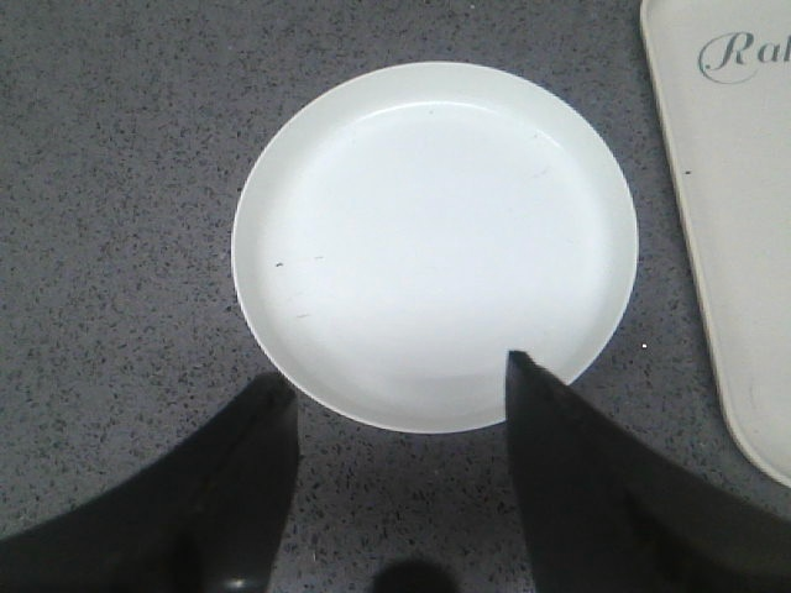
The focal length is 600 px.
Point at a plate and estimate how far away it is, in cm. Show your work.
Position in the image: (435, 222)
Opposite edges: (259, 343), (606, 148)
Apparent span = √((606 - 259)² + (343 - 148)²) = 398 px
True span ≈ 18.3 cm
Depth = focal length · true span / apparent span = 600 · 18.3 / 398 = 27.6 cm
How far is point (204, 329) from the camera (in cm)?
29.5
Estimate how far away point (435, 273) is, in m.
0.29
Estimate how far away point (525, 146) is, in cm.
30.7
